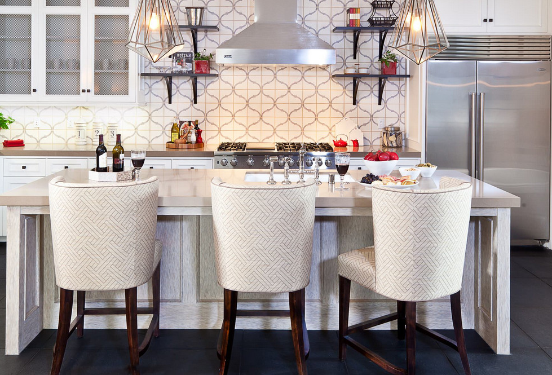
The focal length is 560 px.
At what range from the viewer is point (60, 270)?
2465 mm

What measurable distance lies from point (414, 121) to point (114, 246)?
3446 millimetres

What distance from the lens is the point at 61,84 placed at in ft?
16.4

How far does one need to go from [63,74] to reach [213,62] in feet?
4.51

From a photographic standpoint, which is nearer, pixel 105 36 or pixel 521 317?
pixel 521 317

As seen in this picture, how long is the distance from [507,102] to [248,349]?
3344 millimetres

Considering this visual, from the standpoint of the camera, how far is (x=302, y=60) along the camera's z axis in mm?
4604

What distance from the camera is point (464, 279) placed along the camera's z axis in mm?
3106

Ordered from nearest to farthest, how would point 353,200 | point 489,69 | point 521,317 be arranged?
point 353,200
point 521,317
point 489,69

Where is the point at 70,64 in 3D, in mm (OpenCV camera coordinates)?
(-1862, -1117, 4988)

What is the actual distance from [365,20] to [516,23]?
4.30ft

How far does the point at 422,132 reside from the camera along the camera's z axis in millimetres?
4908

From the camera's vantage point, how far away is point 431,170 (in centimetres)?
328

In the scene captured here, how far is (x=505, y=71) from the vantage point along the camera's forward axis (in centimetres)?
491

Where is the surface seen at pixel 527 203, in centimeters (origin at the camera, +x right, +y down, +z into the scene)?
(221, 14, 503)

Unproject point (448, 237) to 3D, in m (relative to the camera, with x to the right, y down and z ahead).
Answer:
(0.73, 0.21, 2.41)

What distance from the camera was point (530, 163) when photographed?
4992 millimetres

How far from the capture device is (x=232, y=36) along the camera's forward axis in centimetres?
511

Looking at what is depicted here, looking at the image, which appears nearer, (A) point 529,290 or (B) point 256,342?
(B) point 256,342

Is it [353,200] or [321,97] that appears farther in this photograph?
[321,97]

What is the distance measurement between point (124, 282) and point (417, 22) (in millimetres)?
1856

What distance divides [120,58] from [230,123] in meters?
1.19

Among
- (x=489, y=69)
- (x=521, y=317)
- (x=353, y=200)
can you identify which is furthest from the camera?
(x=489, y=69)
